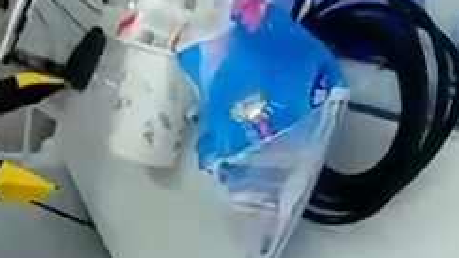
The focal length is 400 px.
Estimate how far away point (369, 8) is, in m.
0.175
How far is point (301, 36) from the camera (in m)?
0.179
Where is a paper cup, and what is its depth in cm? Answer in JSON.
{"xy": [151, 112], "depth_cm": 27.1}
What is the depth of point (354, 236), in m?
0.175
